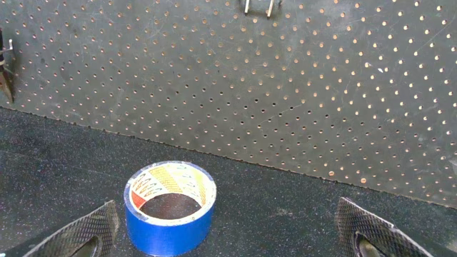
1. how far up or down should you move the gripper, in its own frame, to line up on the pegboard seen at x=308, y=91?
1.2 in down
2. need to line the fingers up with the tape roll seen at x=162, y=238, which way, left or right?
left
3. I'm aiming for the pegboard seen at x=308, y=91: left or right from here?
right
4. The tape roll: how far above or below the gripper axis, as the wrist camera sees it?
4.4 in down
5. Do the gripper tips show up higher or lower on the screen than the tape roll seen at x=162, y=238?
higher
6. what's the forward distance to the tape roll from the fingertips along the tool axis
~2.6 in
